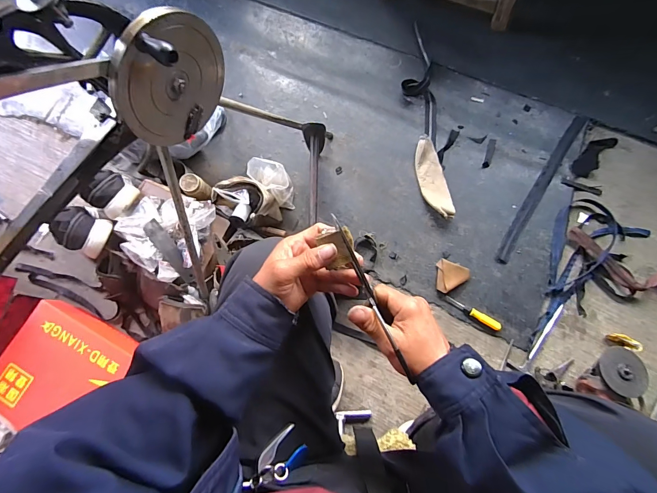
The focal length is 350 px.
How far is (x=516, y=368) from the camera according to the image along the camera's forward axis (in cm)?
70.8

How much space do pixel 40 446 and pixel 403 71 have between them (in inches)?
38.28

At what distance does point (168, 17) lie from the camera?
0.39 meters

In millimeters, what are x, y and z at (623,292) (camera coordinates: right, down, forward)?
(618, 97, 716)

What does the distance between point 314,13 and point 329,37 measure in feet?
0.27

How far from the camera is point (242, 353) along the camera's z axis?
1.128 feet

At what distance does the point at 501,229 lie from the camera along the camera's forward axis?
2.611 ft

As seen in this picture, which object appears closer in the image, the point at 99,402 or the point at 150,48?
the point at 99,402

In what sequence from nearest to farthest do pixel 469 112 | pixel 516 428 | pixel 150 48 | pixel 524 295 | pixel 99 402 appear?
pixel 516 428 → pixel 99 402 → pixel 150 48 → pixel 524 295 → pixel 469 112

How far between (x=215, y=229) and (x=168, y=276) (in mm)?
135

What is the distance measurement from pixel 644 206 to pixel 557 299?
29.1 centimetres

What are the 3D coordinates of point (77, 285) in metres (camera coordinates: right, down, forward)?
(-0.561, 0.088, 0.785)

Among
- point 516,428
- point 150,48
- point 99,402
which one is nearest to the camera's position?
point 516,428

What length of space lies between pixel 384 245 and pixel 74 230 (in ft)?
2.06

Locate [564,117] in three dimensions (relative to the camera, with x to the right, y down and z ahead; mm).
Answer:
(569, -309, 828)

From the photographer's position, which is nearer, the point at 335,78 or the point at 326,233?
the point at 326,233

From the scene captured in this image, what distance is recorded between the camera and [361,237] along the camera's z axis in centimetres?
80.1

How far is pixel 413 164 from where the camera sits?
85.1 cm

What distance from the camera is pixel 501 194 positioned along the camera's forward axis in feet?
2.68

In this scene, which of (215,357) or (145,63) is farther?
(145,63)

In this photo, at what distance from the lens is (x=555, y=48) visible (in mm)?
863

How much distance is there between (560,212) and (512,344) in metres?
0.32

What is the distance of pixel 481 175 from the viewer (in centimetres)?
83.2
